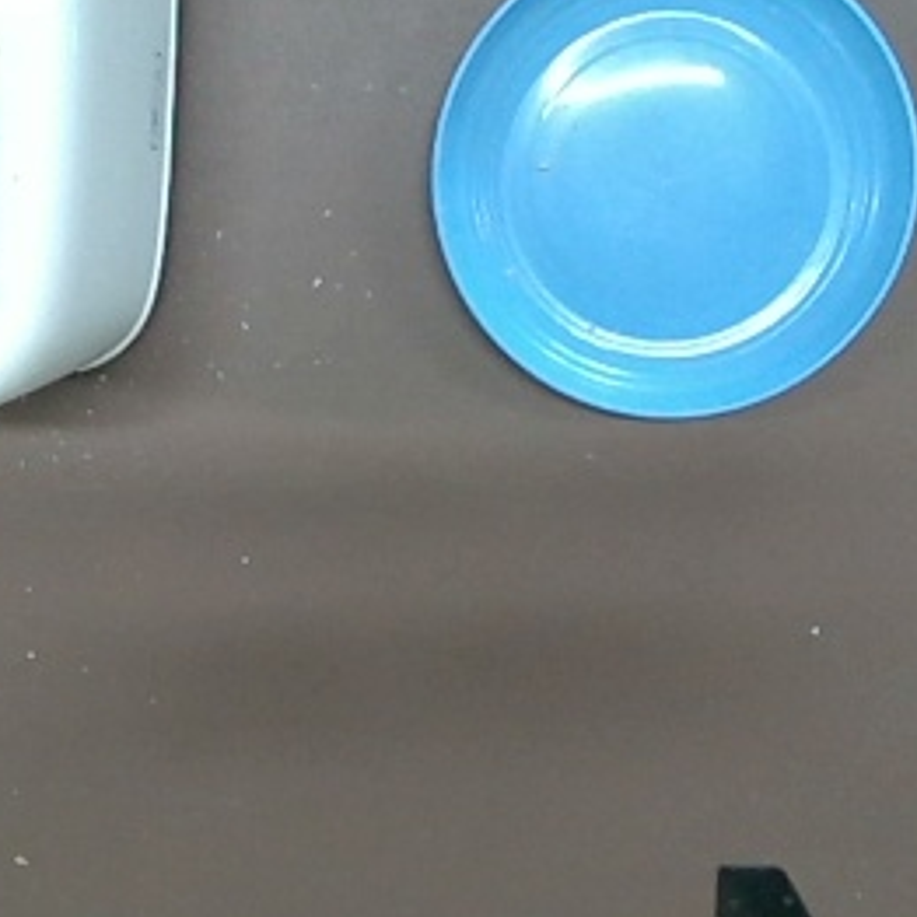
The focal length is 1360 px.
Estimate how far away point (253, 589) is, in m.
0.610
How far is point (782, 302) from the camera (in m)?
0.575
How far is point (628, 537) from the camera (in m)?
0.603
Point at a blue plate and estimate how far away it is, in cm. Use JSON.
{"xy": [680, 159], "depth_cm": 57.0}
